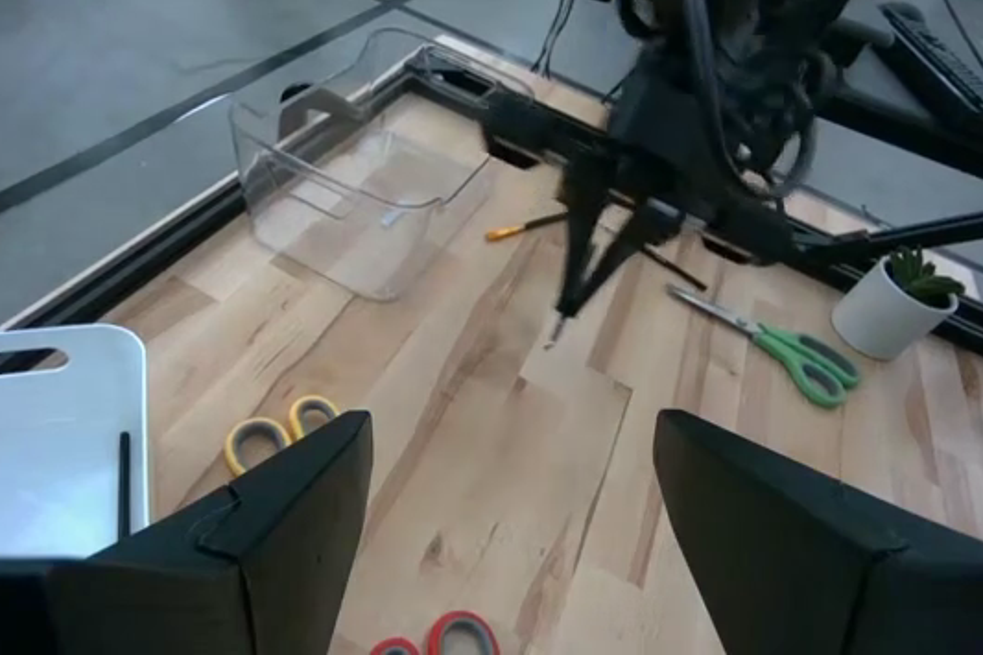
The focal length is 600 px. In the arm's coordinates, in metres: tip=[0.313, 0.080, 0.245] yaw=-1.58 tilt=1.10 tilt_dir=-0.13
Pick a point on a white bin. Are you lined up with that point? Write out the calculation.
White bin: at (0, 416)
Going straight down, the gripper lands: below the picture
Offset right in the picture ≈ -0.223 m
Offset up in the picture ≈ 0.129 m
Picture right, in the arm's axes = (cos(yaw), sin(yaw)) = (cos(-1.58), sin(-1.58)) = (-0.009, -1.000)
Picture up, in the arm's axes = (-sin(yaw), cos(yaw)) = (1.000, -0.009)
Move = offset right × picture right + offset up × picture up = -0.223 × (-0.009, -1.000) + 0.129 × (1.000, -0.009) = (0.131, 0.222) m
Goal = tip + move = (0.313, 0.080) + (0.131, 0.222) = (0.444, 0.302) m
Length of the move = √(0.131² + 0.222²) = 0.258 m
Lined up (within 0.02 m)? 0.258 ≥ 0.02, so no
